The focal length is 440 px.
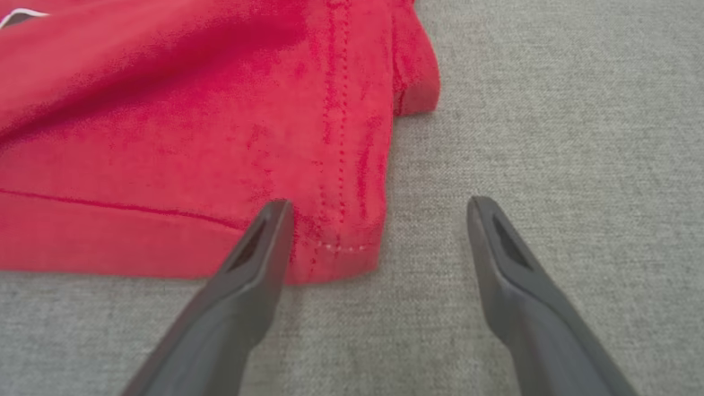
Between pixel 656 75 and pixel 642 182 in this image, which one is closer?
pixel 642 182

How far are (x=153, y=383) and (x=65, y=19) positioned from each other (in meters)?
0.115

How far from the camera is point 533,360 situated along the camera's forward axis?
0.230 ft

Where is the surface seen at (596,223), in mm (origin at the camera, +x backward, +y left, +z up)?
(-119, -70, -7)

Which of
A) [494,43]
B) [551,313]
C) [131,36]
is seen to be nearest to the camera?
[551,313]

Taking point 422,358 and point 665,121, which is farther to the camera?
point 665,121

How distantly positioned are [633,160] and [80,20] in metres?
0.171

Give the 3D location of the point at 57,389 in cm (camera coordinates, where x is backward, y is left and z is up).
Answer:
(-10.9, 7.0, -4.6)

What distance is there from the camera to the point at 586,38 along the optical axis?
16.9 centimetres

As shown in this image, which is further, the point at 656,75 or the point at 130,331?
the point at 656,75

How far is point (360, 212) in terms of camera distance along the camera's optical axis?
4.42 inches

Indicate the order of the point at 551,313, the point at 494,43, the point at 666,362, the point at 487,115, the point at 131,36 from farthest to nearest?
the point at 494,43 > the point at 487,115 > the point at 131,36 > the point at 666,362 > the point at 551,313

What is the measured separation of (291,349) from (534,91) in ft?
0.387

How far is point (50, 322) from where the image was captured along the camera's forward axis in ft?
0.388

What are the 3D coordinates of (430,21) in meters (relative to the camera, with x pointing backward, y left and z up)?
(-0.182, -0.034, 0.074)

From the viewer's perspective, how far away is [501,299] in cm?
8.2

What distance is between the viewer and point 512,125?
14.2 cm

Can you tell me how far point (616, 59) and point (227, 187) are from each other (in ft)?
0.493

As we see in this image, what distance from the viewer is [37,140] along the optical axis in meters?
0.124

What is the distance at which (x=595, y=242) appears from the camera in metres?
0.115

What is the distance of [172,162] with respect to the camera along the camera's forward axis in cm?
12.3

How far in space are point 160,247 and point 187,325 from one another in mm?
51

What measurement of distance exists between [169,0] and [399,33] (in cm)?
6.8
